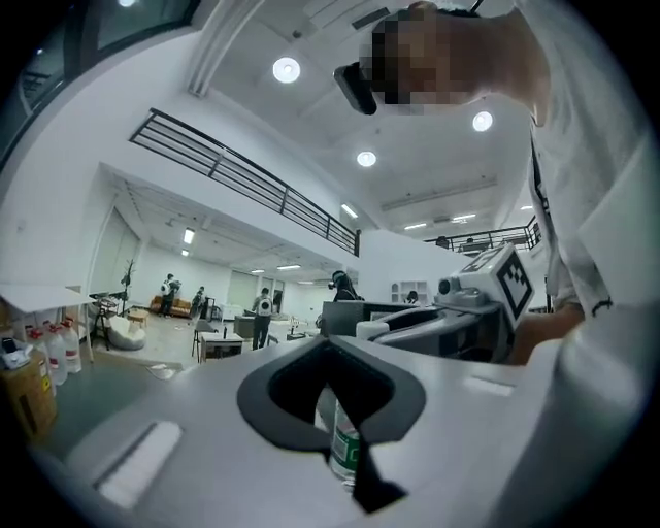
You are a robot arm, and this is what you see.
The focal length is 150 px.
Prompt: Give the depth of the spot at column 467, row 242 relative to the camera. Answer in feet. Leave out the unit.
Response: 15.3

Prompt: Depth to the spot at column 256, row 282, please. Answer in feet. Leave out the unit.
Response: 23.5

Prompt: Can you measure the spot at column 429, row 298 to the spot at column 324, row 250 in feet? Leave out the unit.
Response: 10.2

Prompt: Camera-to-spot at column 295, row 218 range in feet? Leave out the unit.
Response: 12.1

Prompt: What distance is the spot at column 369, row 119 from the camera at in feet? Leave out the unit.
Response: 11.2

Prompt: Could you tell me how far apart the spot at column 369, row 119 and the spot at column 467, row 242 really are in feet? Leave out the unit.
Response: 18.1

Prompt: Of the spot at column 429, row 298 and the spot at column 332, row 239, which sits deeper in the scene?
Response: spot at column 332, row 239

Prompt: Has the spot at column 324, row 250 got more than 23ft of space between it and the camera? Answer yes or no.
Response: no

